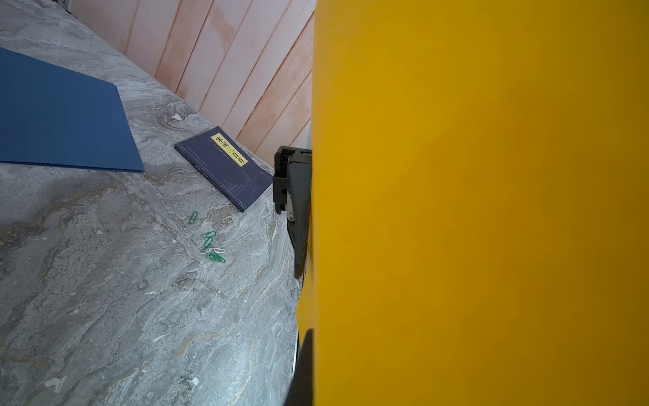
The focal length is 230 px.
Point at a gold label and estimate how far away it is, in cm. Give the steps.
Location: (229, 150)
Edge pixels: (214, 135), (244, 163)
Apparent size = √((244 − 214)² + (163 − 135)²) = 41 px
Physical size ≈ 9.1 cm
Depth = focal length × physical size ÷ apparent size = 230 × 9.1 ÷ 41 = 51.0 cm
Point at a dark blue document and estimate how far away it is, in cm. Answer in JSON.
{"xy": [63, 116], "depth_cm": 34.3}
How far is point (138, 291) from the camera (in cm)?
28.6
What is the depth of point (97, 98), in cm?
39.9
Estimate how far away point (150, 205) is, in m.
0.358
